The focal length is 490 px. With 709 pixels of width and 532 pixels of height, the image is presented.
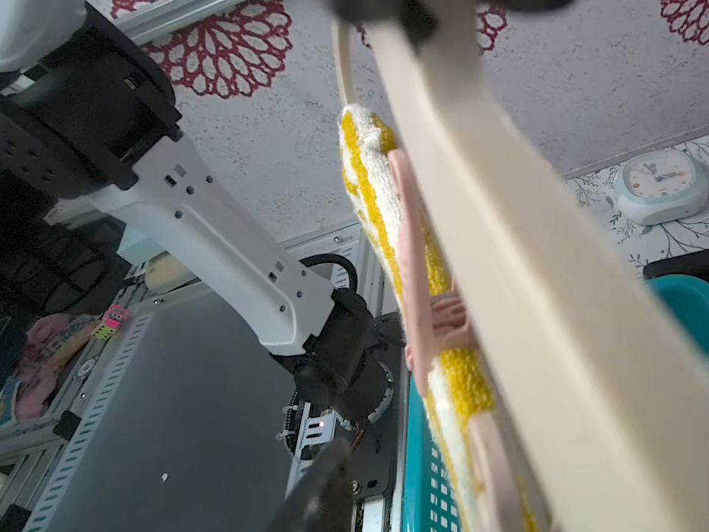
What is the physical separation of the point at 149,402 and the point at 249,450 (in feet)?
0.726

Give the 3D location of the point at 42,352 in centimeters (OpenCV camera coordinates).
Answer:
(-74.2, 18.2, 149.1)

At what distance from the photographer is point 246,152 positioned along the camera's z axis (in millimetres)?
768

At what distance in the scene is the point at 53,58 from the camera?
0.347 meters

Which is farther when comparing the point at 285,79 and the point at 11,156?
the point at 285,79

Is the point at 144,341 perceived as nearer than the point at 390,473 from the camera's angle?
No

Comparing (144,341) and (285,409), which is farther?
(144,341)

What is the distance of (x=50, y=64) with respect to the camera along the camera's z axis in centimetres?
34.8

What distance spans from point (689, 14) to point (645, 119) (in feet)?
0.487

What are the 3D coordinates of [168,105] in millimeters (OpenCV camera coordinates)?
(-128, -110, 382)

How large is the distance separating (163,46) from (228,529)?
53.2cm

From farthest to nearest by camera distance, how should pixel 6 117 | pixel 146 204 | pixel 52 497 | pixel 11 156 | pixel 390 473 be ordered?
1. pixel 52 497
2. pixel 390 473
3. pixel 146 204
4. pixel 11 156
5. pixel 6 117

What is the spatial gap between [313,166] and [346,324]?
0.339m

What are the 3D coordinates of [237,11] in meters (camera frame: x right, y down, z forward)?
(-0.139, -0.295, 0.622)

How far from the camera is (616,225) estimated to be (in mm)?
547

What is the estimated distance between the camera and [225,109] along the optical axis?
2.370ft

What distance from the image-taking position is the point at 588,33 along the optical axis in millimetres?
559

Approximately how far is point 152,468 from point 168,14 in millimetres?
511

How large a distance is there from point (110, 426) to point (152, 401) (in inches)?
2.46

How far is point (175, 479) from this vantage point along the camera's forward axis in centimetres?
67.5

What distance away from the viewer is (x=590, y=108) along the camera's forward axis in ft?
2.067

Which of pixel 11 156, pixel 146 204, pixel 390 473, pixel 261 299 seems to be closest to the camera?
pixel 11 156

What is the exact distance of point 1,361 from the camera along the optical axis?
1442mm
